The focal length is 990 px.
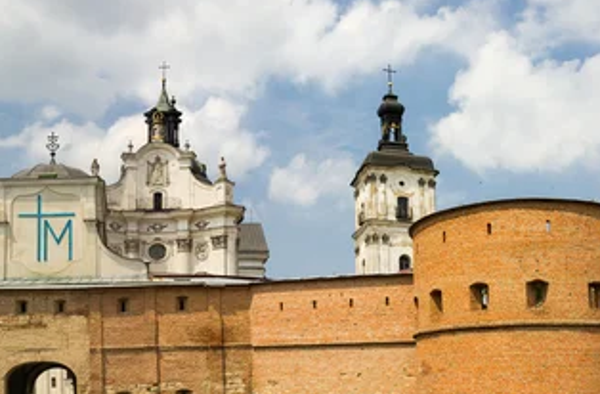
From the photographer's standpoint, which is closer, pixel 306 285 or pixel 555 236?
pixel 555 236

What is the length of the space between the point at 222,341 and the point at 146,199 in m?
27.2

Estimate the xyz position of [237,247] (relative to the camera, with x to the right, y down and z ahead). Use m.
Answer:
(-3.51, 2.85, 55.79)

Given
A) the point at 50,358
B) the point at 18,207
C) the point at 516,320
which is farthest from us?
the point at 18,207

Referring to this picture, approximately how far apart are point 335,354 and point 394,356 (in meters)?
1.60

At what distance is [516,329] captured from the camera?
22329 millimetres

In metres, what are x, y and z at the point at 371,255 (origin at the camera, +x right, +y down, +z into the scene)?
(4.35, 3.57, 61.45)

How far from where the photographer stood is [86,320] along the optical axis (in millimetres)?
27244

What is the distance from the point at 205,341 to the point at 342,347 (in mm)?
3852

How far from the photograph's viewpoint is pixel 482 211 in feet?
75.6

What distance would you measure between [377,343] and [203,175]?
1398 inches

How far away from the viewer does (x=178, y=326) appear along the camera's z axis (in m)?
27.4

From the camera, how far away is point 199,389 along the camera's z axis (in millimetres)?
27121

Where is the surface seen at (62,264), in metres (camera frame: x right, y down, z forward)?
(-7.66, 2.20, 31.52)

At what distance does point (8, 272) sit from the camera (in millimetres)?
31719

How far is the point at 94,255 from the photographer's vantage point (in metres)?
31.3

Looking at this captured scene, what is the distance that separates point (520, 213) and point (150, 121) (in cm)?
4214

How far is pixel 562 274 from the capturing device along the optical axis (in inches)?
885

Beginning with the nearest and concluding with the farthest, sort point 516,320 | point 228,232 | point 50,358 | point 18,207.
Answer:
point 516,320, point 50,358, point 18,207, point 228,232

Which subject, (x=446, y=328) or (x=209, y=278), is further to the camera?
(x=209, y=278)

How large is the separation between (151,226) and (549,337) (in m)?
33.6

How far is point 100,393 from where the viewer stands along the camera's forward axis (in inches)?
1052
